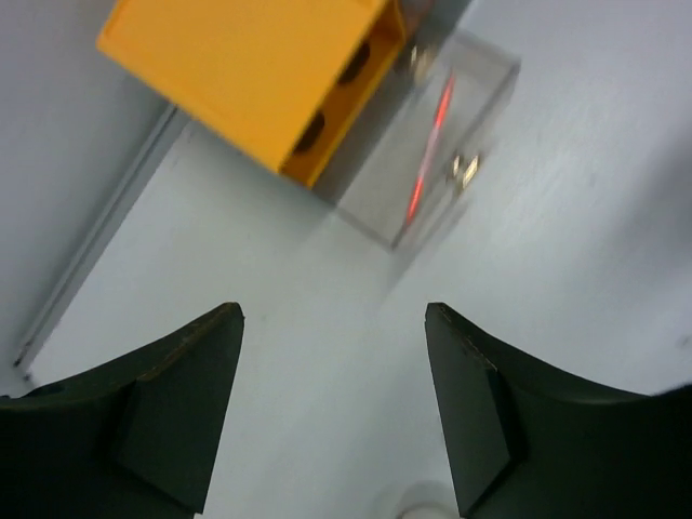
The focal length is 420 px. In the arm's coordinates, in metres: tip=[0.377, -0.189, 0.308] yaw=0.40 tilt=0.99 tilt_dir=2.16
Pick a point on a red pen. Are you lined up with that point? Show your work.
Red pen: at (446, 100)
Where the gripper would land, going straight down: (424, 302)
Offset right in the image ≈ 0.028 m
Offset up in the image ≈ 0.212 m
Image right, in the arm's axes = (cos(yaw), sin(yaw)) = (cos(0.40), sin(0.40)) = (0.921, 0.389)
Image up, in the arm's axes = (-sin(yaw), cos(yaw)) = (-0.389, 0.921)
Move = offset right * image right + offset up * image up = 0.028 * (0.921, 0.389) + 0.212 * (-0.389, 0.921) = (-0.057, 0.206) m
Goal = tip + move = (0.377, -0.189) + (-0.057, 0.206) = (0.320, 0.017) m
Length of the move = sqrt((-0.057)^2 + 0.206^2) = 0.214 m
Lined up (within 0.02 m)? 0.214 >= 0.02, so no
